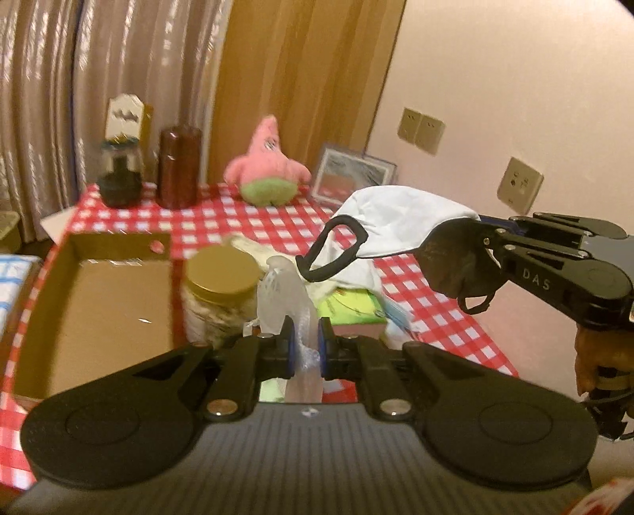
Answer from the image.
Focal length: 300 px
**Question:** Depth-wise, the surface at x=215, y=169 or the surface at x=537, y=261: which comes first? Format: JSON
**Answer:** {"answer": "surface at x=537, y=261"}

**Question:** What depth does the camera see the surface at x=369, y=401 at (metres)? Format: JSON
**Answer:** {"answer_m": 0.062}

**Question:** depth of the surface at x=425, y=51
I need it in metres. Format: JSON
**Answer:** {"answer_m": 0.628}

